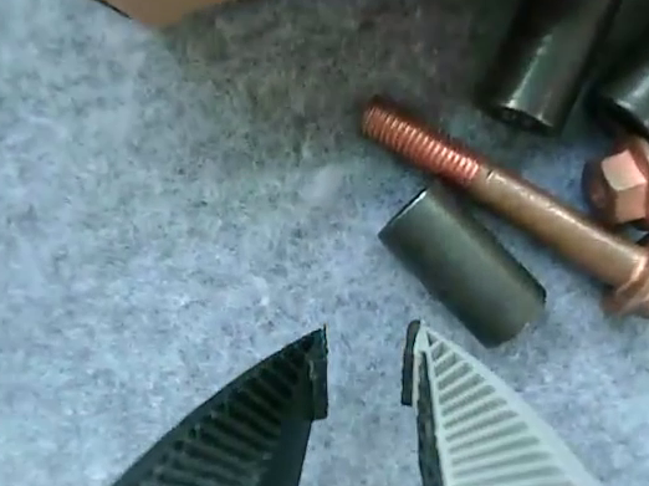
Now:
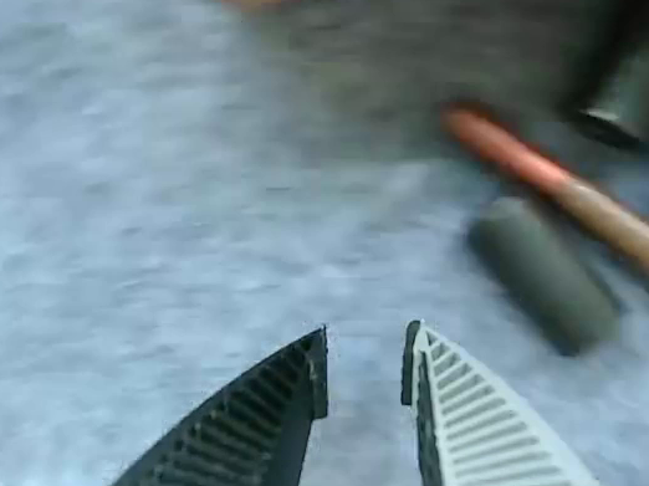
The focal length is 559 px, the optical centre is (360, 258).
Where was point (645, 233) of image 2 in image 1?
[561, 217]
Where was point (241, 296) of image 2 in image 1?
[174, 313]
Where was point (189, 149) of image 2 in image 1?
[110, 172]
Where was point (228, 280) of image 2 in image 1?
[159, 298]
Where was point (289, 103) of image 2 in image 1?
[203, 119]
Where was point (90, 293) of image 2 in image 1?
[26, 323]
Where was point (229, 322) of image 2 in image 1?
[165, 340]
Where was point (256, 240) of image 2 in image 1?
[184, 256]
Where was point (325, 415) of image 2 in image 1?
on the gripper
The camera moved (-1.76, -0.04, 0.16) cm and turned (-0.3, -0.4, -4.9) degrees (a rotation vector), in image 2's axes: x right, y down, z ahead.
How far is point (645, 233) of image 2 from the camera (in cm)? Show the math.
Same point in image 1: (561, 217)
Lens distortion: small
With the camera's turn undone = (561, 217) rotated by (0.3, 0.4, 4.9) degrees = (568, 231)
Parallax in x = 568 - 645 = -77 px
Pixels from centre = 568 - 360 = 208 px
Depth = (focal length × move right - pixels from centre × move ahead) / parallax = (559 × (-1.76) - 208 × 0.16) / (-77) = (-983.84 - 33.28) / (-77) = -1017.12 / (-77) = 13.2 cm
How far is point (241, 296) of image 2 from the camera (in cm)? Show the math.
Same point in image 1: (174, 313)
Lens distortion: small
With the camera's turn undone = (174, 313) rotated by (0.3, 0.4, 4.9) degrees = (175, 294)
Parallax in x = 175 - 241 = -66 px
Pixels from centre = 175 - 360 = -185 px
Depth = (focal length × move right - pixels from centre × move ahead) / parallax = (559 × (-1.76) - (-185) × 0.16) / (-66) = (-983.84 - (-29.6)) / (-66) = -954.24 / (-66) = 14.5 cm
